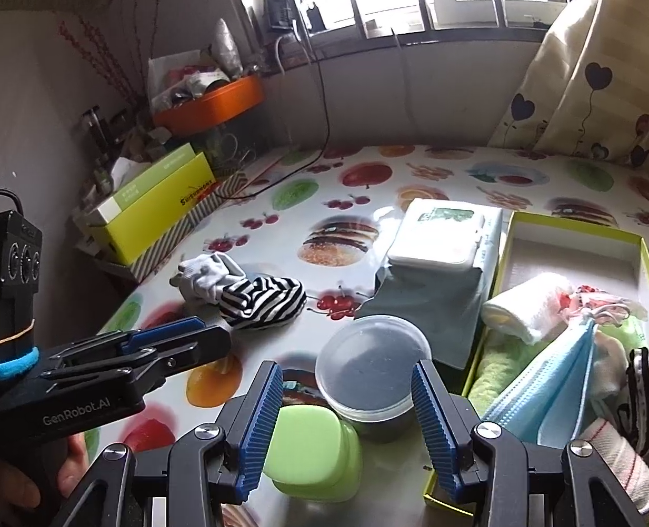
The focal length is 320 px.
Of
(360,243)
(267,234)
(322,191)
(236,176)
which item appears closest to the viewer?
(360,243)

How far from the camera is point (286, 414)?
16.9 cm

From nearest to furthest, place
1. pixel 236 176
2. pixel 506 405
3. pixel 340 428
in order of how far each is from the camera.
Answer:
pixel 506 405 → pixel 340 428 → pixel 236 176

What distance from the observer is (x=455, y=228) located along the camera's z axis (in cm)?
24.4

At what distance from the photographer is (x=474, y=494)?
0.186 ft

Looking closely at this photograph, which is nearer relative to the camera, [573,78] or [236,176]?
[573,78]

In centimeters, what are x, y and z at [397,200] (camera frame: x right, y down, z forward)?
(9.9, -8.7, 43.1)

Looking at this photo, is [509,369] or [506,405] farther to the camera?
[509,369]

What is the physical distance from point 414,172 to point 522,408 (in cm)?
42.2

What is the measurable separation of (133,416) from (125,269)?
0.961ft

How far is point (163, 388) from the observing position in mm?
288

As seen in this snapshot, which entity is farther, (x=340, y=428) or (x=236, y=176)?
(x=236, y=176)

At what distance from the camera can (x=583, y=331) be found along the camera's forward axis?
0.419 ft

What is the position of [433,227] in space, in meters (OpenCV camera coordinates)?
(0.087, -0.029, 0.250)

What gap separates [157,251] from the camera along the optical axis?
50.7 centimetres

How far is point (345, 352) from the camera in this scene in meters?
0.19

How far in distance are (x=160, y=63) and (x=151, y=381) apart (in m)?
0.80

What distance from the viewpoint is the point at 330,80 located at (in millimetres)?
627

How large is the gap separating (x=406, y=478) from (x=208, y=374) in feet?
0.67

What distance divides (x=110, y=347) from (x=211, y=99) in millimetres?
604

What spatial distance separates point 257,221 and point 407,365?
37.8 cm

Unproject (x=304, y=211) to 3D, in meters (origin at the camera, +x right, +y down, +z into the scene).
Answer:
(-0.030, -0.077, 0.478)

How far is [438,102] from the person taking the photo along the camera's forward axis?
1.798ft
